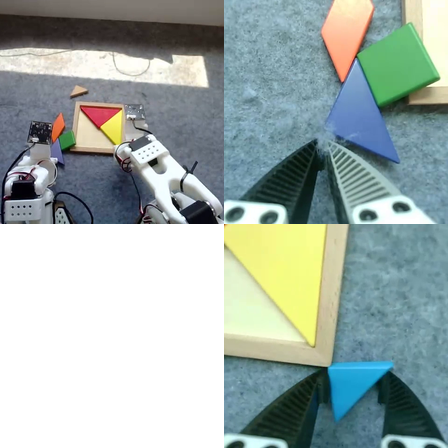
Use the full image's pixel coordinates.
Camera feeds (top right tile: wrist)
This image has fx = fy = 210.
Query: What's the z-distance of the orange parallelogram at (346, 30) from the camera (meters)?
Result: 0.126 meters.
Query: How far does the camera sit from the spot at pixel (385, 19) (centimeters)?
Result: 13.4 centimeters.
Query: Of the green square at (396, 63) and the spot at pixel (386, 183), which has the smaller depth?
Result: The spot at pixel (386, 183).
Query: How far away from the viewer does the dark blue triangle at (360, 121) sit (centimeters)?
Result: 12.0 centimeters.
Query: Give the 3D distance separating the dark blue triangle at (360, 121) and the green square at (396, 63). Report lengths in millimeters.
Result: 38 millimeters.
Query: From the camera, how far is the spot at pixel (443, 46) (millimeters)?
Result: 128 millimeters.
